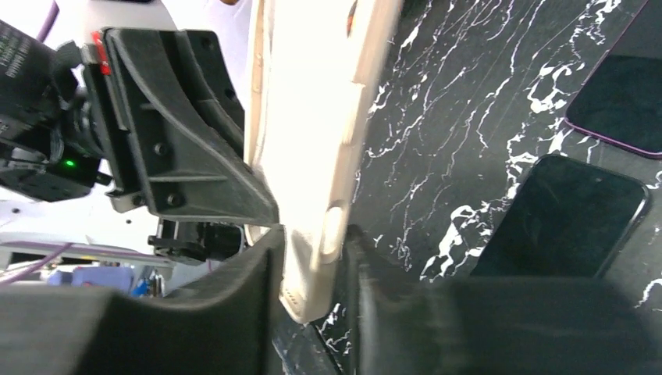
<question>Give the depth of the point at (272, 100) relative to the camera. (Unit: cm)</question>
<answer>14.7 cm.</answer>
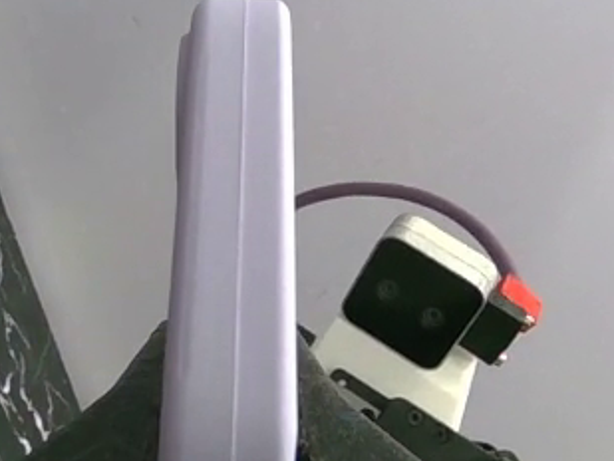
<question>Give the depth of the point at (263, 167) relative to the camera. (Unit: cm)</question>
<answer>9.9 cm.</answer>
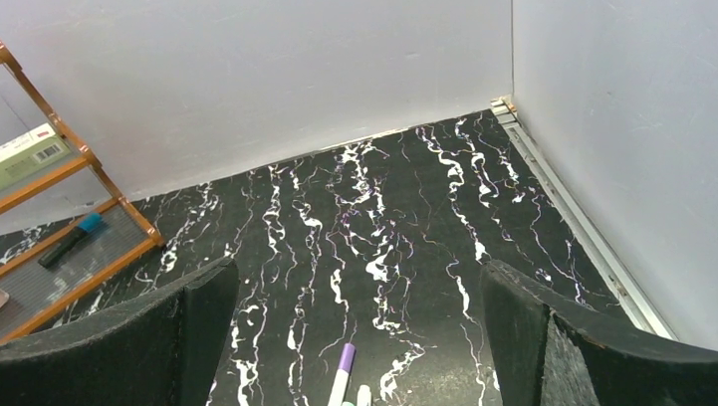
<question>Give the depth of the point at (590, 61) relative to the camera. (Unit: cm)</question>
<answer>45.6 cm.</answer>
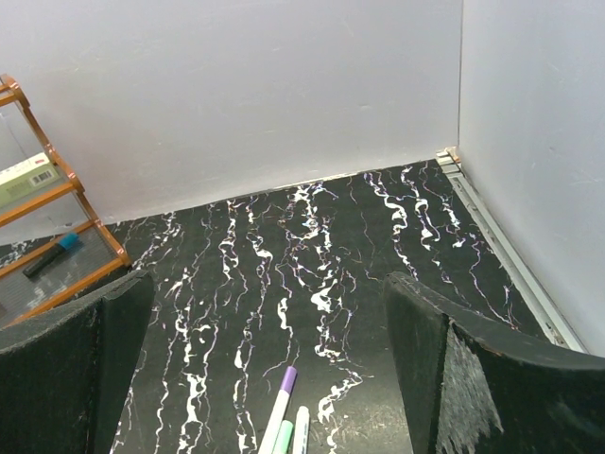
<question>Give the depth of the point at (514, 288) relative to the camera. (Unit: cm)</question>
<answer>49.8 cm.</answer>
